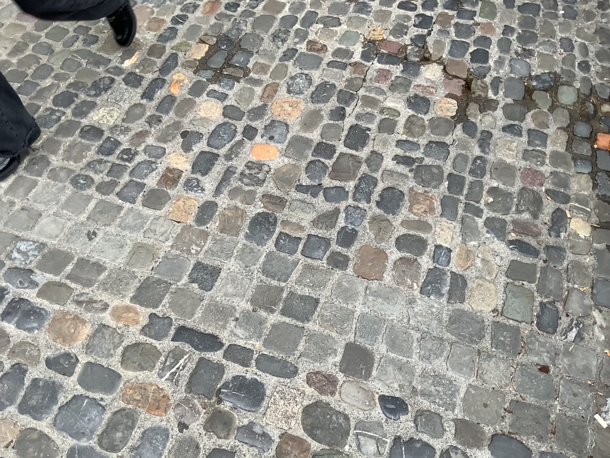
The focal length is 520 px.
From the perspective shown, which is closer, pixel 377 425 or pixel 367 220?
pixel 377 425

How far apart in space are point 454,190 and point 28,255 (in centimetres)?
141

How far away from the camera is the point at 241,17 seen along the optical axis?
7.84 feet

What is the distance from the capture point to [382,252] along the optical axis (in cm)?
168

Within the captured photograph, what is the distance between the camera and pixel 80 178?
1.83 meters

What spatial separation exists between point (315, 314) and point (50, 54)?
1.63m

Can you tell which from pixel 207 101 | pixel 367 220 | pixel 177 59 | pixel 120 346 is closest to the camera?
pixel 120 346

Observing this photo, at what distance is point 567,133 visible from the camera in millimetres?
2010

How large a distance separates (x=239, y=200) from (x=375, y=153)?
527 millimetres

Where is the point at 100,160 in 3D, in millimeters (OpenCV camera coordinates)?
(-735, -244, 1879)

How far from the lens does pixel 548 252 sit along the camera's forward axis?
1688mm

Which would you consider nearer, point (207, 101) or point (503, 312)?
point (503, 312)

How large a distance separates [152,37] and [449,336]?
177 cm

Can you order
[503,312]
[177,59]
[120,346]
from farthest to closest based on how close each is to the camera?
1. [177,59]
2. [503,312]
3. [120,346]

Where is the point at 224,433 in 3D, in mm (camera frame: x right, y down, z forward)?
(-206, 521, 1334)

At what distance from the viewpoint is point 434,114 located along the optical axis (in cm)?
205

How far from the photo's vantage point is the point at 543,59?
226 cm

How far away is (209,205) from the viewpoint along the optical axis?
5.81 feet

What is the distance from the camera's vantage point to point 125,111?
2025 mm

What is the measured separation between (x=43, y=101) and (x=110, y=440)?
1374 mm

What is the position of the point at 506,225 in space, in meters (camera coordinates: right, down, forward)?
(0.66, -0.01, 1.74)

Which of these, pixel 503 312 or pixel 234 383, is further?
pixel 503 312

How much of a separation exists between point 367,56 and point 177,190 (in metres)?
1.03
